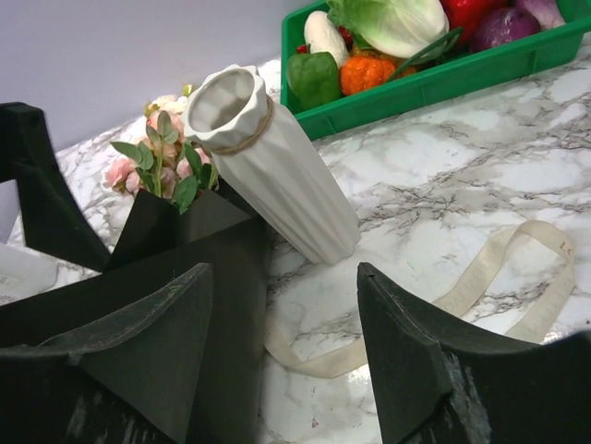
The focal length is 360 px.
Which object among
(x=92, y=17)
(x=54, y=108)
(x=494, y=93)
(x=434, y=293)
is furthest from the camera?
(x=54, y=108)

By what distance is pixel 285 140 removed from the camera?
0.279m

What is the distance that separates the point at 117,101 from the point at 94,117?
0.078 meters

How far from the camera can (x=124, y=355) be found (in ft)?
0.242

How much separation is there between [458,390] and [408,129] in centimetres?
46.4

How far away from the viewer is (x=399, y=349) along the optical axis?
86 millimetres

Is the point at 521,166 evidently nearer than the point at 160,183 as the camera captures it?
Yes

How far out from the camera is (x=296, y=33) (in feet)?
1.982

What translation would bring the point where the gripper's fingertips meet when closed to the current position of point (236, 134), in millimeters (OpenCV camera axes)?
(-36, -82, 102)

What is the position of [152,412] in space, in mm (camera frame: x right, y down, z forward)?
(-35, 46, 87)

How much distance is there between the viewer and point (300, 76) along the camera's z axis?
1.546 feet

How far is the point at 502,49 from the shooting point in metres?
0.401

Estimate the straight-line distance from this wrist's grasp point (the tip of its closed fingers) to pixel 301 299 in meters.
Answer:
0.292

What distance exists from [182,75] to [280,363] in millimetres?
577

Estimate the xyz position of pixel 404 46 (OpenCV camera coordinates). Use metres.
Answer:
(0.131, -0.218, 0.444)

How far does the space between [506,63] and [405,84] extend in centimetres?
11.8

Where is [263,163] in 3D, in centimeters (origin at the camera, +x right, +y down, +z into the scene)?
(-2.6, -4.6, 27.6)

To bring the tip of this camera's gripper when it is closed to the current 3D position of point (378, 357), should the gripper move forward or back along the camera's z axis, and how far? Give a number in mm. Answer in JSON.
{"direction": "back", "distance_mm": 39}

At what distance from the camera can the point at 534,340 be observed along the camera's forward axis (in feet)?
1.041

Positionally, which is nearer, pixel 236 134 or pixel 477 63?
pixel 236 134

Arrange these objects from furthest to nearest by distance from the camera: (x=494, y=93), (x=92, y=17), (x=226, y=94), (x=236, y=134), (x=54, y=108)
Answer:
(x=54, y=108) → (x=92, y=17) → (x=494, y=93) → (x=226, y=94) → (x=236, y=134)

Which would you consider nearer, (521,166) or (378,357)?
(378,357)

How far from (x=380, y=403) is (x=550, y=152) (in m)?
0.398

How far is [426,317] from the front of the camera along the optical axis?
0.087m

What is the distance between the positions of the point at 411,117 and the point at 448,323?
1.472 feet

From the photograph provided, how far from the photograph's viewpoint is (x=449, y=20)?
457 mm

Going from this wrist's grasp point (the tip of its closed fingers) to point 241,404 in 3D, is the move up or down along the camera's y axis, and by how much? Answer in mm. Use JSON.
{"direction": "down", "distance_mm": 150}
